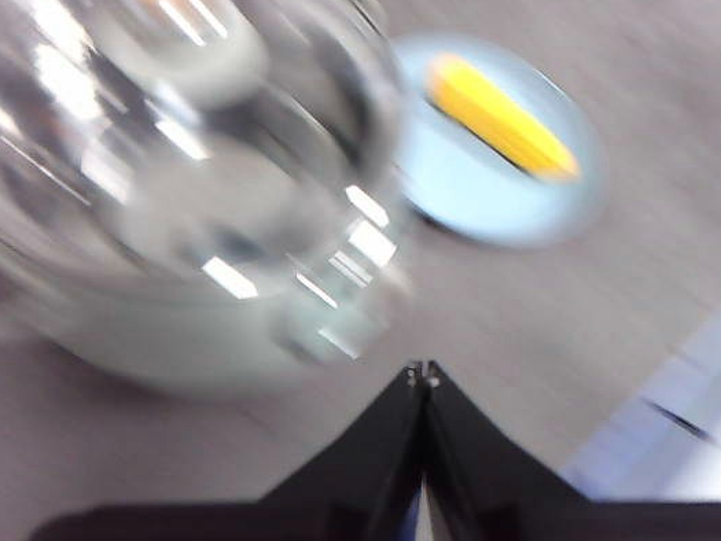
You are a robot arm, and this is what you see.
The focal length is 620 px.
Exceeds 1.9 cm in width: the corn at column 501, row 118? Yes.
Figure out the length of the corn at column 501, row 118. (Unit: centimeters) It's 15.2 cm long.
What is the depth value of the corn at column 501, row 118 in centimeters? About 51.2 cm.
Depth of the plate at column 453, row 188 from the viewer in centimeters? It's roughly 50.6 cm from the lens.
